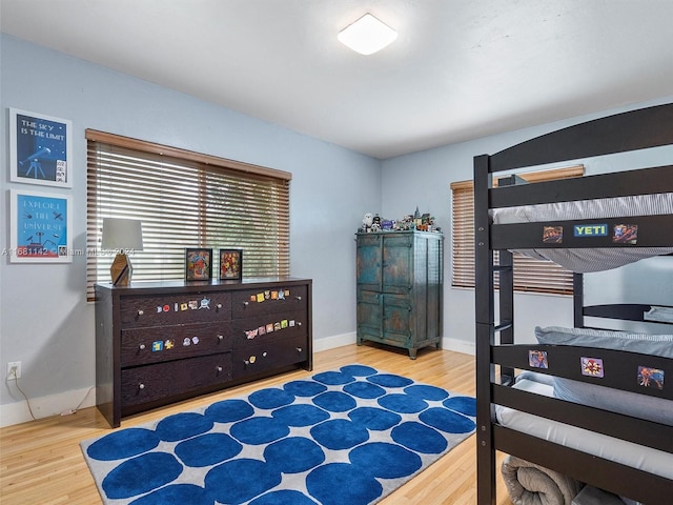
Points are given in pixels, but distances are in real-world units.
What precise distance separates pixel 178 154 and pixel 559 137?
9.00 feet

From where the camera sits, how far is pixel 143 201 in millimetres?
2871

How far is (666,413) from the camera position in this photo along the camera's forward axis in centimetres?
113

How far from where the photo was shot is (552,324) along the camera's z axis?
11.5 ft

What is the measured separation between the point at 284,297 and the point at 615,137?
8.43 feet

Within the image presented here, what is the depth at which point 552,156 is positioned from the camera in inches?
51.7

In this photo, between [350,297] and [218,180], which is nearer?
[218,180]

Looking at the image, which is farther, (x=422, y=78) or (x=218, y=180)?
(x=218, y=180)

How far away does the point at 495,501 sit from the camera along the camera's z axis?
1.50 meters

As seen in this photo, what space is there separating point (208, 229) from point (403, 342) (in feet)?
7.54

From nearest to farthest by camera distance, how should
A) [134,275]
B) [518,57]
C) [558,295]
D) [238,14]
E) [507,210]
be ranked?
[507,210]
[238,14]
[518,57]
[134,275]
[558,295]

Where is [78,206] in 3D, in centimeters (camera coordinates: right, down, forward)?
(-180, -32, 253)

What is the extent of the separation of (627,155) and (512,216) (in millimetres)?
2544

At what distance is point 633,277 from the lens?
3.05 metres

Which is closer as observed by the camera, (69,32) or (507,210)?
(507,210)

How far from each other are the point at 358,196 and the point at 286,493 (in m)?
3.50

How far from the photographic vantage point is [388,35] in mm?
2117

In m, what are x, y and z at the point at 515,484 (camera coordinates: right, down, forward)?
(0.76, 0.98, 1.54)

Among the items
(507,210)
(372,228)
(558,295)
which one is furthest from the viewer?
(372,228)

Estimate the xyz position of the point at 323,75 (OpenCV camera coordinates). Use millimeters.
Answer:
(-96, -1291, 2650)

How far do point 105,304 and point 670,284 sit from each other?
13.7 ft

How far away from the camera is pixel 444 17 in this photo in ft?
6.56

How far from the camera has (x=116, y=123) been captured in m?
2.70
